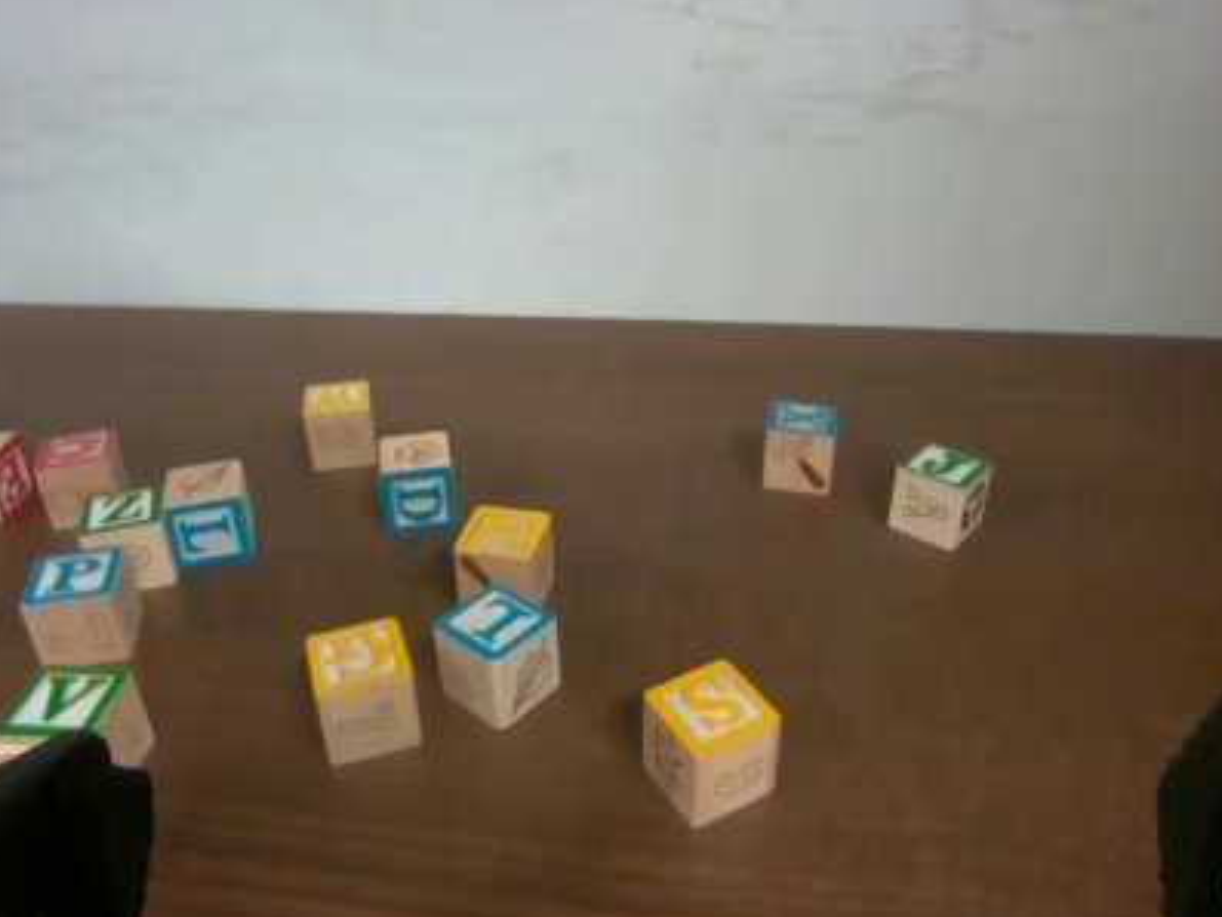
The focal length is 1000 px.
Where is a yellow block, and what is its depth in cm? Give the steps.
Location: (358, 660)
Edges: (312, 668), (405, 646)
Size in the image = √((405 − 312)² + (668 − 646)²) = 96 px
Real size ≈ 3.0 cm
Depth = focal length × real size ÷ size in the image = 1000 × 3.0 ÷ 96 = 31.2 cm
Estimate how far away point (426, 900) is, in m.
0.281
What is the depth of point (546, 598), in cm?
40.0
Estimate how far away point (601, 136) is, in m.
0.592
